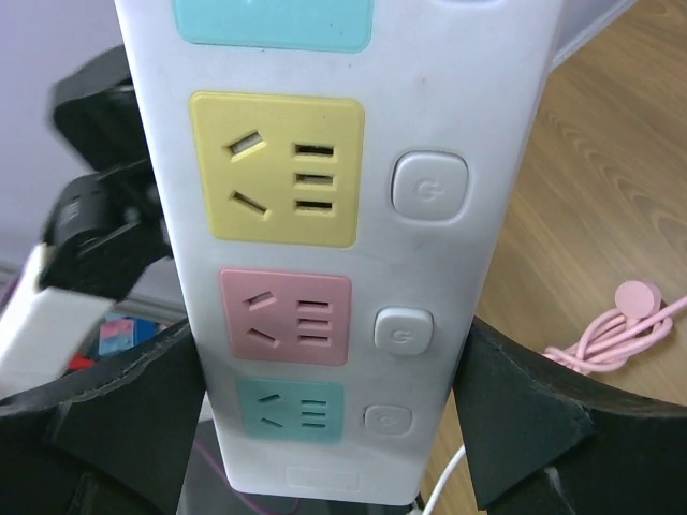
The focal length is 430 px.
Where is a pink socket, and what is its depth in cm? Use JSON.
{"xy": [284, 317], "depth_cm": 11.0}
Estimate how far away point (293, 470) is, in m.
0.149
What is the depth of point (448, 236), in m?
0.095
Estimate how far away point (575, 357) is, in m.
0.421
